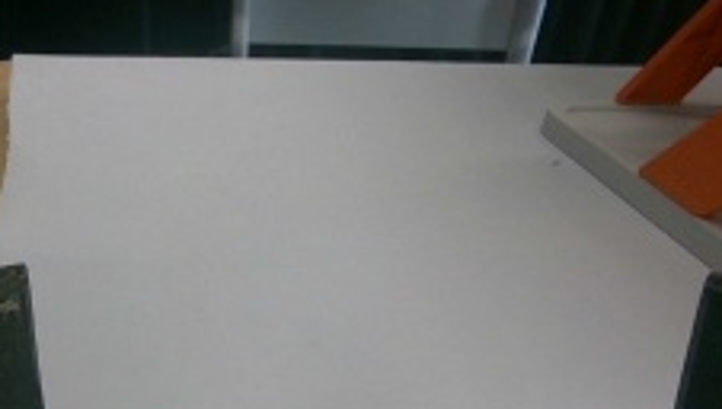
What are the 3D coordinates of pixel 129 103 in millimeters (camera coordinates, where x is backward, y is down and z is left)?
(-331, -48, 112)

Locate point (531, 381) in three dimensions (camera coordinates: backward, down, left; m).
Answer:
(-0.196, 0.050, -0.048)

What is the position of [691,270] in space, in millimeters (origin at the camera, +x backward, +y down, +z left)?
(-261, 24, -119)

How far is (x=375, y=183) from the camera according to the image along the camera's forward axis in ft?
0.950

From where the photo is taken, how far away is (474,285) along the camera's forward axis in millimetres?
234

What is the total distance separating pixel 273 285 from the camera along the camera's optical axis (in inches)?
8.59

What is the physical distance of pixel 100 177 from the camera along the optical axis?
10.46 inches

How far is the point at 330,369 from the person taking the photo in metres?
0.188

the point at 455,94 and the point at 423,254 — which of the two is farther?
the point at 455,94

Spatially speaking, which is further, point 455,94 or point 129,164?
point 455,94

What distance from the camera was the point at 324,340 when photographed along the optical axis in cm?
19.9

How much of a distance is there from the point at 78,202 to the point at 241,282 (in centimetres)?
7.6

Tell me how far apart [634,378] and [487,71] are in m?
0.270

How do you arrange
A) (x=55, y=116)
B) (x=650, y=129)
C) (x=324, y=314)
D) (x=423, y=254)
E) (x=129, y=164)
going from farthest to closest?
(x=650, y=129) > (x=55, y=116) > (x=129, y=164) > (x=423, y=254) > (x=324, y=314)

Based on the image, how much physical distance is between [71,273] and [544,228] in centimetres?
17.4

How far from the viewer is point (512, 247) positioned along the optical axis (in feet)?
0.849

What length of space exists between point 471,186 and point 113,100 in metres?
0.174

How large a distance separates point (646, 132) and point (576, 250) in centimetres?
11.7

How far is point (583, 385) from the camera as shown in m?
0.197

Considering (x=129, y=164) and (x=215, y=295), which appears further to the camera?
(x=129, y=164)

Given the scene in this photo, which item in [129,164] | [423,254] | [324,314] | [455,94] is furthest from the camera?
[455,94]

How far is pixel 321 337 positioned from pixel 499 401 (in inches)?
2.07

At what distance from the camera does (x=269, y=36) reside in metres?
1.075
